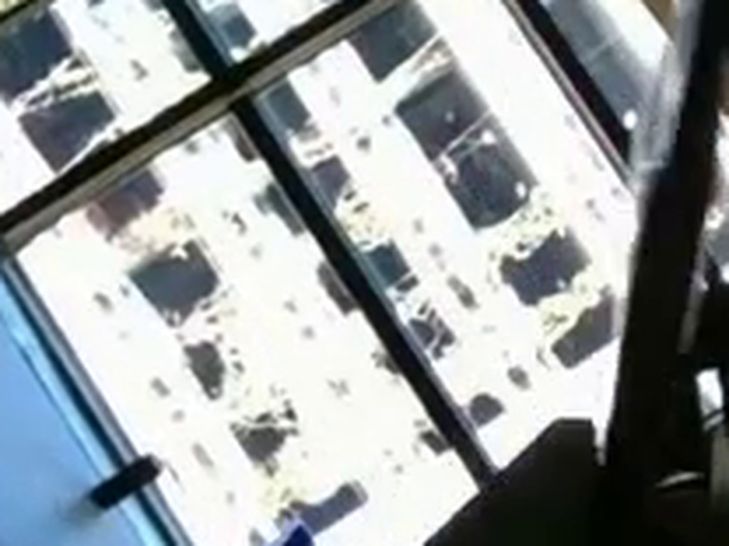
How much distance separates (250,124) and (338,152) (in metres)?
0.245

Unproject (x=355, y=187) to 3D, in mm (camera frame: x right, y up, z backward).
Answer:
(-13, 232, -3108)

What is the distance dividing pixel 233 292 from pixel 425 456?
2.219ft

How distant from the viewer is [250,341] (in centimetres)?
308.5

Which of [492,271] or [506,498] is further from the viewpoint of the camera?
[492,271]

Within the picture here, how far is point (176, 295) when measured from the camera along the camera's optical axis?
3103mm

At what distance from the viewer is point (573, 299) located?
3.078m

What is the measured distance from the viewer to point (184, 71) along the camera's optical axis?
313.6cm

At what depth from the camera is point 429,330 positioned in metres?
3.081

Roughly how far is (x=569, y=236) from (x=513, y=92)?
426 millimetres

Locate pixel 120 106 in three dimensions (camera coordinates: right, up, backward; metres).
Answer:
(-0.636, 0.445, -3.140)

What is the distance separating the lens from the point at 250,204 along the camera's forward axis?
3109 millimetres

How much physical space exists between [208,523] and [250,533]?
11.2 cm

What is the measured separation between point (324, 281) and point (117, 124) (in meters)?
0.693

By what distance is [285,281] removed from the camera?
3093 millimetres

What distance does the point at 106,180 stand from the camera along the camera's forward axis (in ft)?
10.252

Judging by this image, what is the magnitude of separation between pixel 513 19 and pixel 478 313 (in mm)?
822

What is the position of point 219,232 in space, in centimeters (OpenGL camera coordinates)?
(-37.5, 10.7, -310.8)

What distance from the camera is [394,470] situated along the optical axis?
3060 mm
